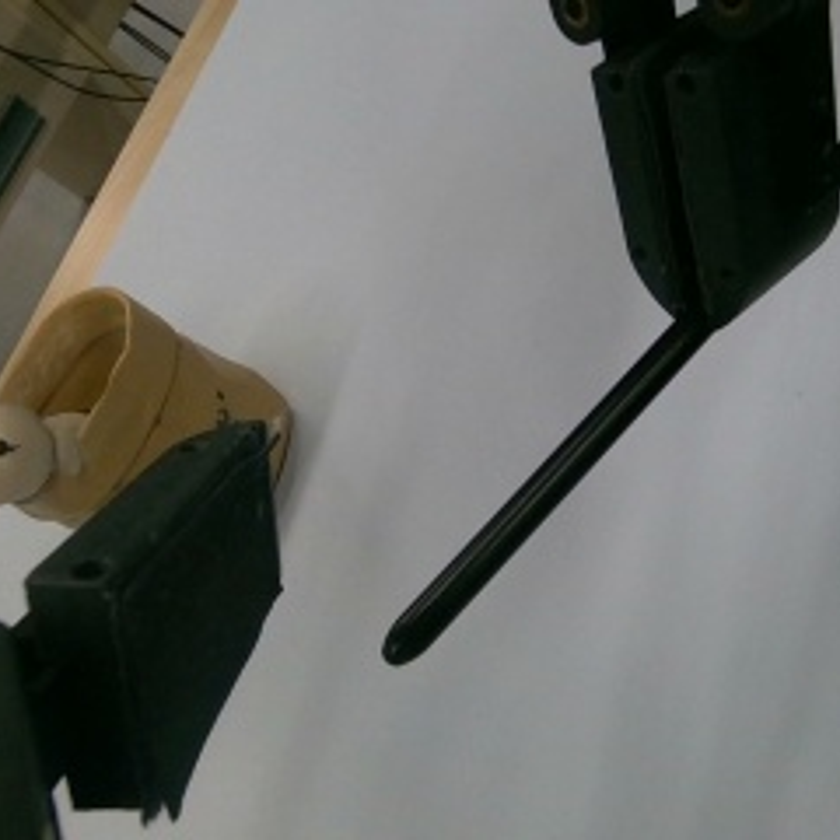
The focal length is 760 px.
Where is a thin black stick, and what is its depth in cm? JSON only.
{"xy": [593, 439], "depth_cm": 11.3}
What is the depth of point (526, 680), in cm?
20.7
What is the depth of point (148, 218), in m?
0.433
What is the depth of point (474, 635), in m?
0.221
